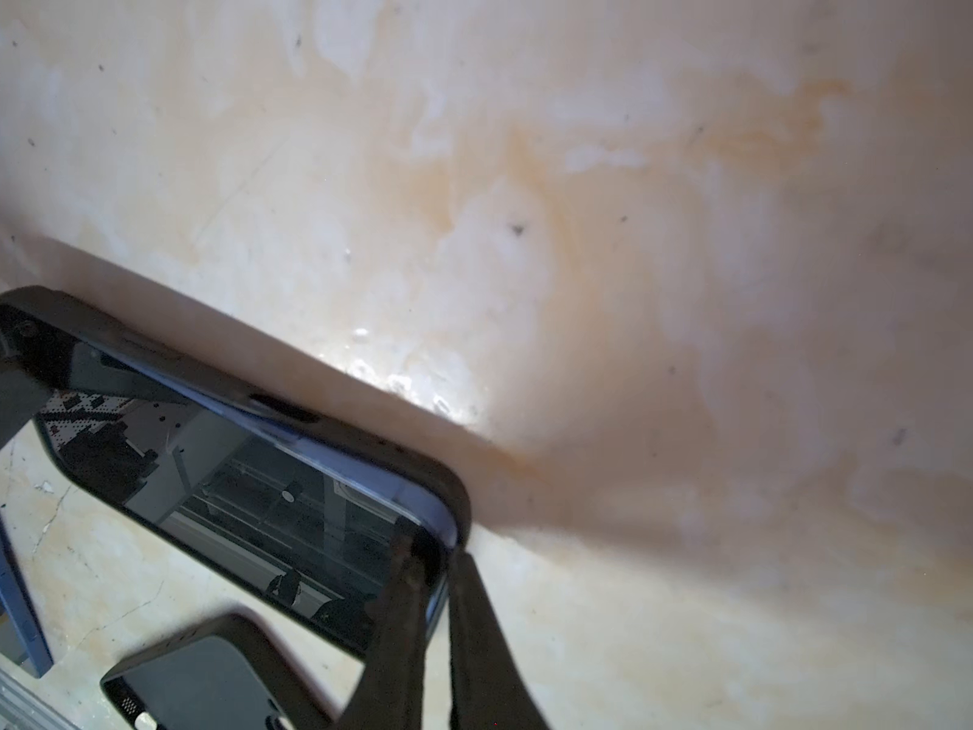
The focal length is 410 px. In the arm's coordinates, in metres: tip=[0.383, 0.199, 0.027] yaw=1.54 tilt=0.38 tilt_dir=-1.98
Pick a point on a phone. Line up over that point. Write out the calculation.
Phone: pixel (211, 677)
Going straight down, the gripper lands at: (453, 537)
Offset right in the image ≈ -0.109 m
Offset up in the image ≈ -0.105 m
Image right, in the arm's axes = (cos(yaw), sin(yaw)) = (cos(1.54), sin(1.54)) = (0.031, 1.000)
Image up, in the arm's axes = (-sin(yaw), cos(yaw)) = (-1.000, 0.031)
Move = offset right × image right + offset up × image up = -0.109 × (0.031, 1.000) + (-0.105) × (-1.000, 0.031) = (0.102, -0.112) m
Goal = tip + move = (0.383, 0.199) + (0.102, -0.112) = (0.485, 0.087) m
Length of the move = √(0.102² + (-0.112)²) = 0.151 m
Lined up already (within 0.02 m)? 0.151 ≥ 0.02, so no
